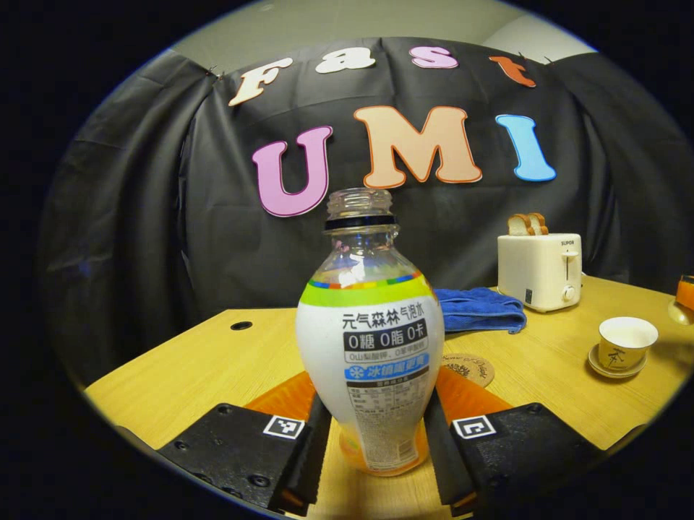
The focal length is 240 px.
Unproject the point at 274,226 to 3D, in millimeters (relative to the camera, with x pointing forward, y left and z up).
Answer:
(764, 252, 130)

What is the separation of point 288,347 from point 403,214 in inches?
20.48

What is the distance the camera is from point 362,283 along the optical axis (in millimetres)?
78

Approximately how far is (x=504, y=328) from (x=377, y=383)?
374mm

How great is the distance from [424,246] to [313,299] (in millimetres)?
649

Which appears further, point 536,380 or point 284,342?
point 284,342

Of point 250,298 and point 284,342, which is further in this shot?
point 250,298

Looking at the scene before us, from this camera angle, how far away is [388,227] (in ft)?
0.291

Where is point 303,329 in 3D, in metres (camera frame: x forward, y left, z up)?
(0.081, 0.017, -0.029)

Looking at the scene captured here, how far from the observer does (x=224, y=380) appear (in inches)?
10.37

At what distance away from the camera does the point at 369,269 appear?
8.2 cm

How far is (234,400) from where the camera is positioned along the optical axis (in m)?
0.217

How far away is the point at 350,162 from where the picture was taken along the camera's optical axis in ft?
2.160

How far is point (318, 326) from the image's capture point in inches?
3.02

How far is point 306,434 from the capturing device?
0.062 meters

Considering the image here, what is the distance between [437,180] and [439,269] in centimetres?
31.8

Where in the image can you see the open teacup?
(627, 344)

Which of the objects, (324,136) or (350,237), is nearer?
(350,237)
